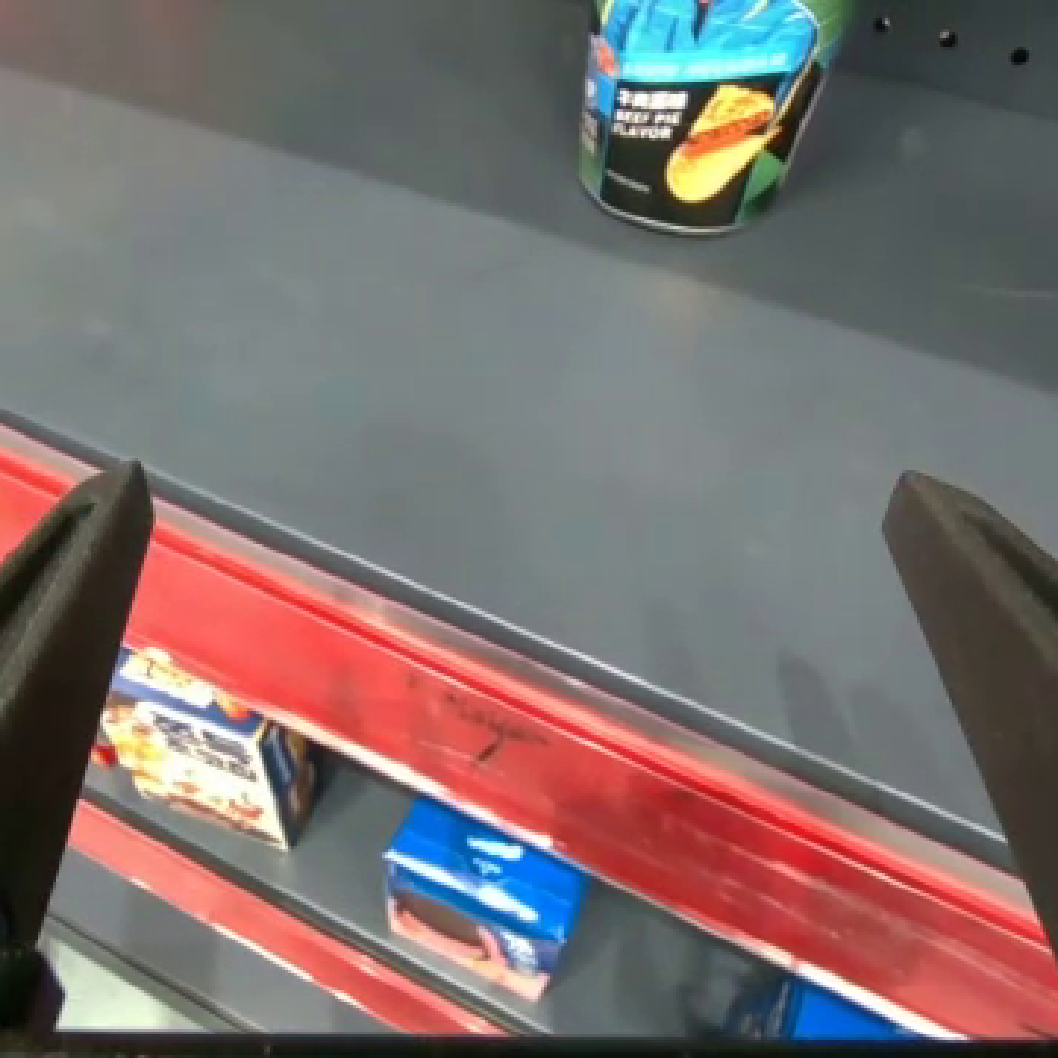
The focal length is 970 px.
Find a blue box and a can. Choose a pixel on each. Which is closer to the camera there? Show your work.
Blue box: at (483, 897), depth ≈ 43.0 cm
Can: at (706, 69), depth ≈ 28.1 cm
Compare the depths: 28.1 < 43.0
Answer: can
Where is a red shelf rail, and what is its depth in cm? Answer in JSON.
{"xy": [777, 865], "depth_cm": 23.2}
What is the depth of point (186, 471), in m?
0.260
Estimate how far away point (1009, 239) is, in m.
0.344
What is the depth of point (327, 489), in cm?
25.9
